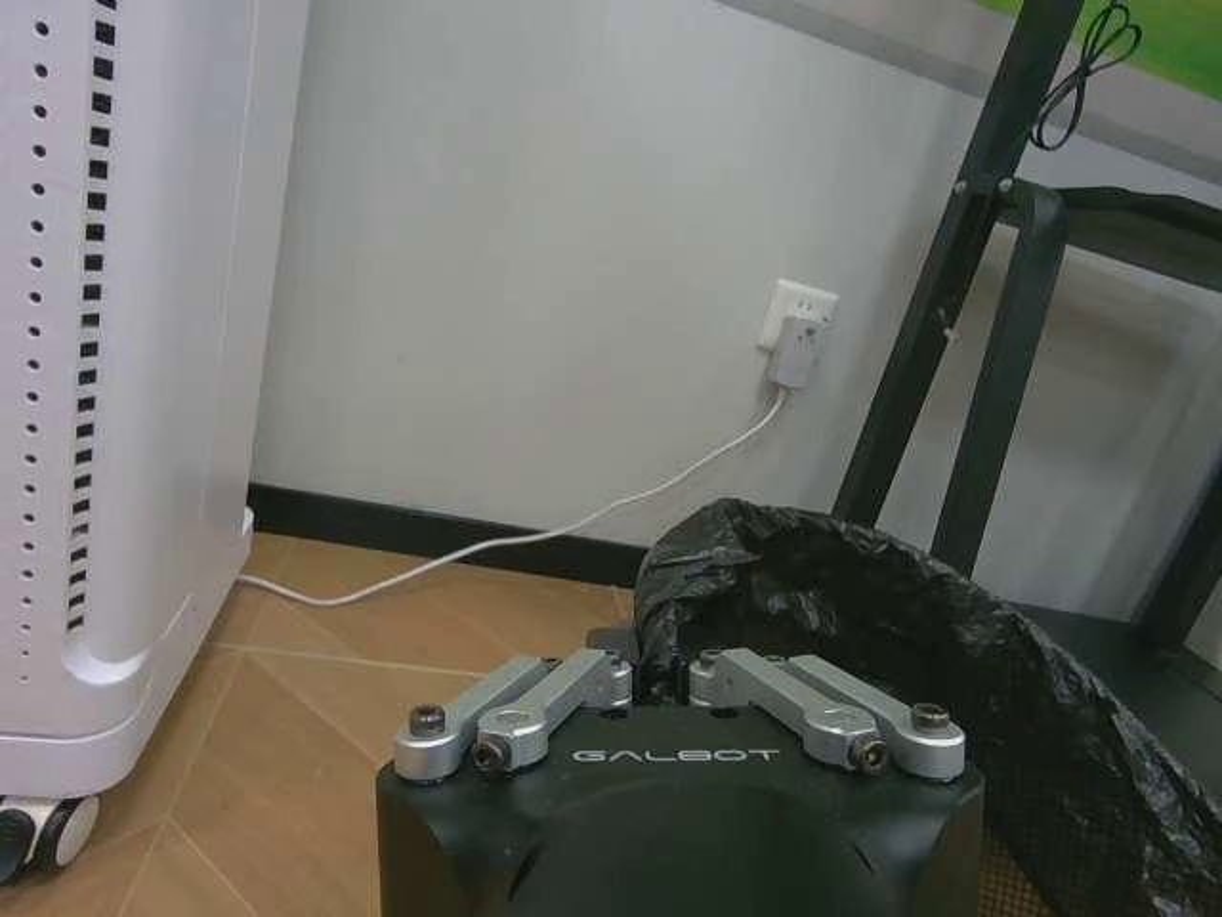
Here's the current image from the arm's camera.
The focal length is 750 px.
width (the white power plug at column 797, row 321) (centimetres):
7.0
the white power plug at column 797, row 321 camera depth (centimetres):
89.7
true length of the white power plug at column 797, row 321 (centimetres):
12.2
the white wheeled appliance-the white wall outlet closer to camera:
white wheeled appliance
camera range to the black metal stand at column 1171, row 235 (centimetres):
69.5
